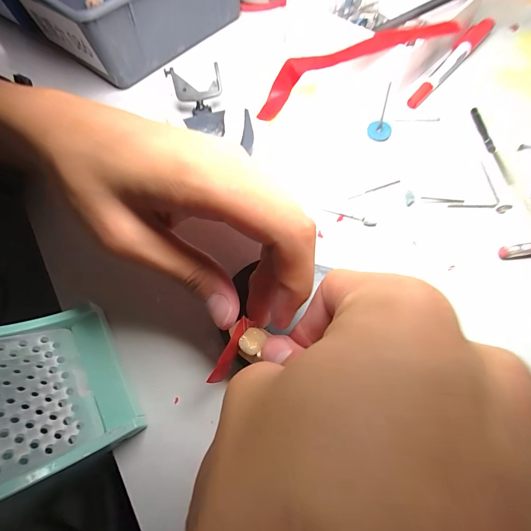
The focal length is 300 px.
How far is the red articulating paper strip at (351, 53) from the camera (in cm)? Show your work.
Edges: (256, 115), (457, 22)
Real size across the line of sight ≈ 17.7 cm
Size in the image = √((457 − 256)² + (115 − 22)²) = 221 px
Distance = focal length × real size / size in the image = 300 × 17.7 / 221 = 24.0 cm
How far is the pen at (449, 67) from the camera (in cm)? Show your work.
Edges: (491, 18), (407, 106)
Real size across the line of sight ≈ 10.7 cm
Size in the image = √((491 − 407)² + (106 − 18)²) = 122 px
Distance = focal length × real size / size in the image = 300 × 10.7 / 122 = 26.3 cm
